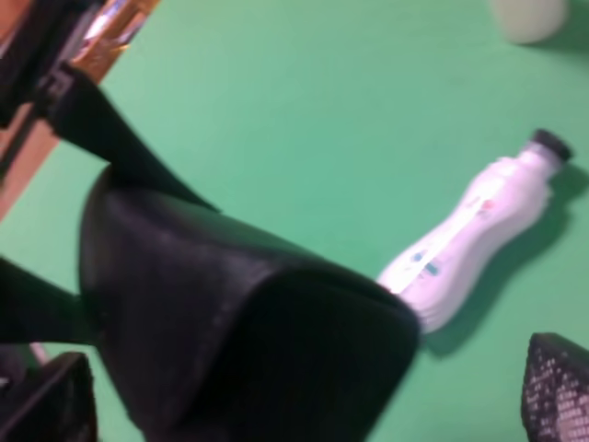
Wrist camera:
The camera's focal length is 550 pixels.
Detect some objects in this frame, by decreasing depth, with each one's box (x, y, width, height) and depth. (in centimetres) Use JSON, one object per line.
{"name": "white plastic bottle", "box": [378, 130, 194, 203], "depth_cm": 32.2}
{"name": "black speckled object", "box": [522, 333, 67, 109], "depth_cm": 9.9}

